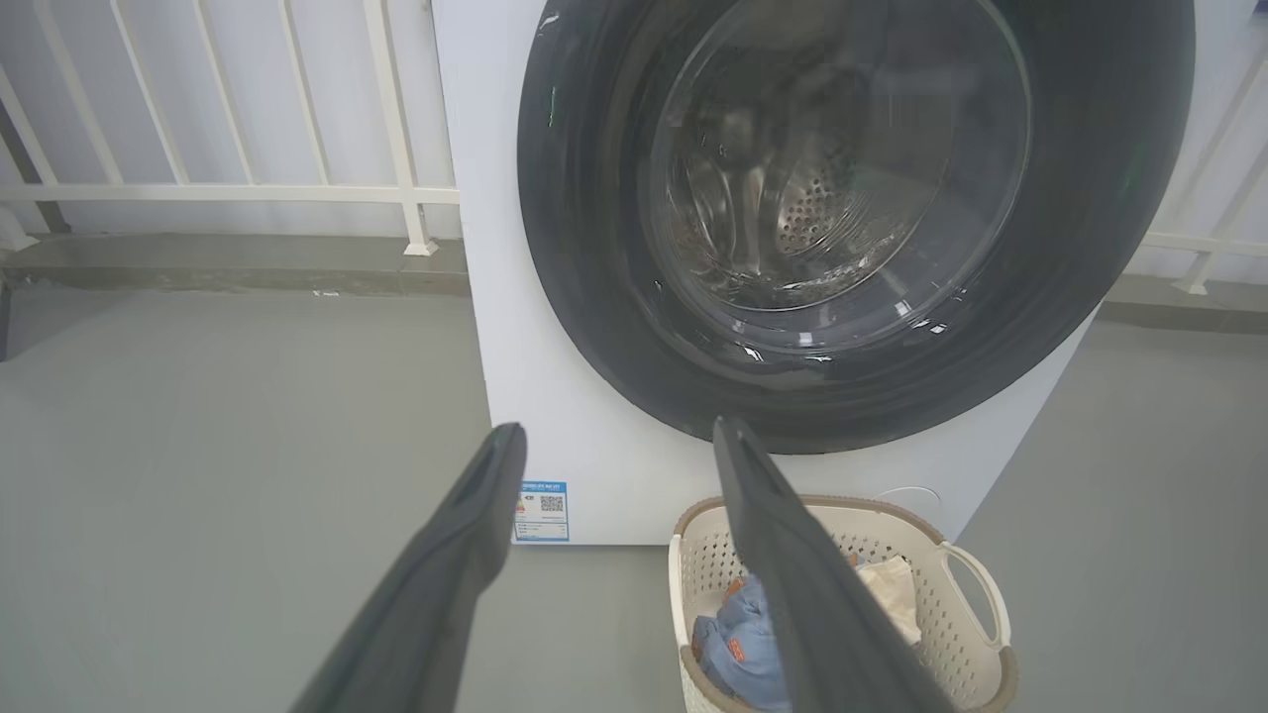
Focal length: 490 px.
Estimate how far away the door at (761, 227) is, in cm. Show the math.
Actual span ≈ 49.2 cm
Edge pixels: (524, 227), (1147, 227)
Span in pixels = 1147 - 524 = 623 px
Depth = focal length × actual span / span in pixels = 490 × 49.2 / 623 = 38.7 cm
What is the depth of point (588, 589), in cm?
60.9
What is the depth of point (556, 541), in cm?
62.5
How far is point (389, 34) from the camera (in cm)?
101.8
